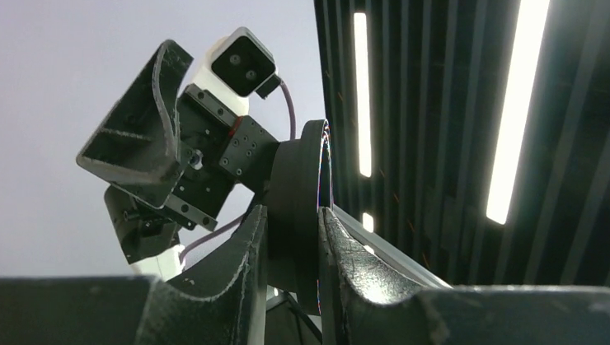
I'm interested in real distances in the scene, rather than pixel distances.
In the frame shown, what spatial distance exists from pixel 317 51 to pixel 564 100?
1370 mm

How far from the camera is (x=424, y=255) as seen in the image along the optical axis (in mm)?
2651

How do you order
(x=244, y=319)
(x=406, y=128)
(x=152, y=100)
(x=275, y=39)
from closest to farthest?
(x=244, y=319) < (x=152, y=100) < (x=275, y=39) < (x=406, y=128)

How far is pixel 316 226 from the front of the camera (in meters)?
0.130

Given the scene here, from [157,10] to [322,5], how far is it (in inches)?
100.08

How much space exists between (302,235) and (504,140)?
173.1cm

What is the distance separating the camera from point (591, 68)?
147.6 cm

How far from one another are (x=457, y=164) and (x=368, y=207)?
3.528 ft

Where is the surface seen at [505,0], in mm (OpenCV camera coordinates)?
(955, -821, 1706)

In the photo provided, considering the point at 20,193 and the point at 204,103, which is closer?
the point at 204,103

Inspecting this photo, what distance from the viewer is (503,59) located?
179.4 cm

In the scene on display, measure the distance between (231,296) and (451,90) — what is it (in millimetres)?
2167

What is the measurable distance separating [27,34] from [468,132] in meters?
1.935

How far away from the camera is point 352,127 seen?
3.087 metres

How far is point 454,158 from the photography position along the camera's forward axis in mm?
2177

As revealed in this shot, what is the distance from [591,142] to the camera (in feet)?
5.147

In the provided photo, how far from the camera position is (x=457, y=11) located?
183.9 cm

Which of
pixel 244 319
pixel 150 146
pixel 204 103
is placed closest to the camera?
pixel 244 319

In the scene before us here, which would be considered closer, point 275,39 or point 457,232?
point 275,39

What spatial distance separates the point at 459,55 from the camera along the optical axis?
6.335 ft

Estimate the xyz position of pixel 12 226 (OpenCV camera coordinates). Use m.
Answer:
(-0.556, 0.104, 0.653)

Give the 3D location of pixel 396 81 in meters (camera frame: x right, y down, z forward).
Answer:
(0.611, -0.610, 2.410)

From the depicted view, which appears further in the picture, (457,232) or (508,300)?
(457,232)
